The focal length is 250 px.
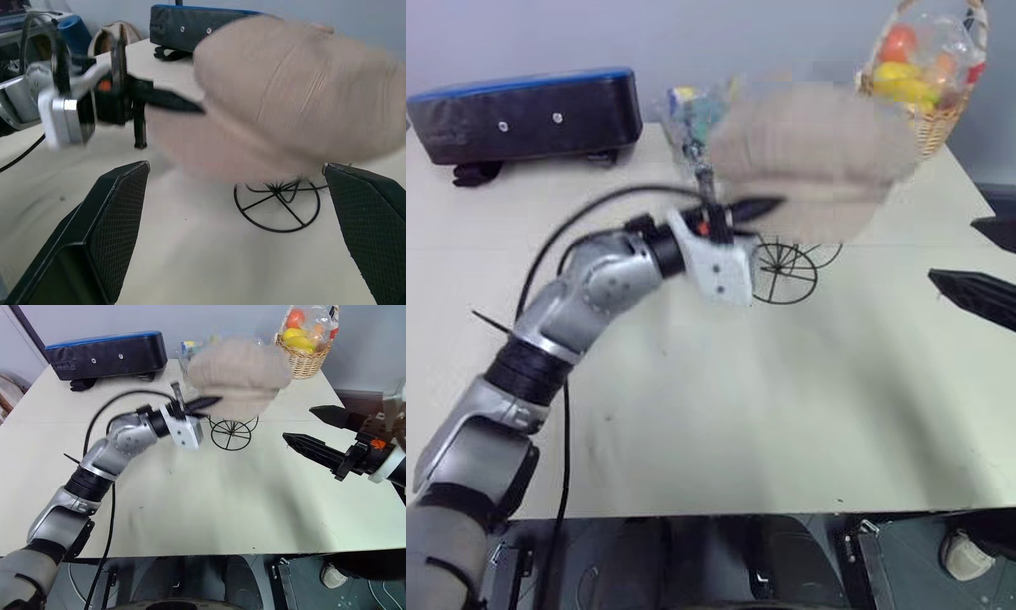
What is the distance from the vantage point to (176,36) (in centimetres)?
64.3

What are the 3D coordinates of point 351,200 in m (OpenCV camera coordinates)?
(0.051, 0.016, 0.084)

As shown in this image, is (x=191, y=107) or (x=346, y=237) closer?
(x=346, y=237)

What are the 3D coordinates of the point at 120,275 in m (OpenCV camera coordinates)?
(-0.024, 0.037, 0.074)

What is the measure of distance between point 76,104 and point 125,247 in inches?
6.60

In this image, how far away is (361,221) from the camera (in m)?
0.08

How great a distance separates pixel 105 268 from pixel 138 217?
0.03 metres

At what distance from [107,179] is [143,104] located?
7.98 inches

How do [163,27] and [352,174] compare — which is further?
[163,27]

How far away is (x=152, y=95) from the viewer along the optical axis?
0.841ft

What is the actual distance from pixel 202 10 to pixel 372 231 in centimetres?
58.6

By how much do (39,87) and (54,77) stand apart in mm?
100

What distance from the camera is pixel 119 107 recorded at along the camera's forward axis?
25.3 cm

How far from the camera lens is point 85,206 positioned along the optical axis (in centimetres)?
6.6

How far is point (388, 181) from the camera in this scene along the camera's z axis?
7.3cm

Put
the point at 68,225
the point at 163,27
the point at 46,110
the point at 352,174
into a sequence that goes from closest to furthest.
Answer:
the point at 68,225 < the point at 352,174 < the point at 46,110 < the point at 163,27

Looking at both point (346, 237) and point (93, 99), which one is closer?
point (346, 237)

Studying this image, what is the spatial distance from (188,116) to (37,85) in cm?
18.2

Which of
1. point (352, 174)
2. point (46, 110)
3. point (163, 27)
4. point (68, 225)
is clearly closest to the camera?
point (68, 225)

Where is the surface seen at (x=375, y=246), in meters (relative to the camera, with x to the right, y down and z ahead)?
(0.051, 0.027, 0.071)

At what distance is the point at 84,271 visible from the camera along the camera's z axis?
6.0 centimetres

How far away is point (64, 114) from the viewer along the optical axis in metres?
0.21

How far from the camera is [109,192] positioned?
68 millimetres
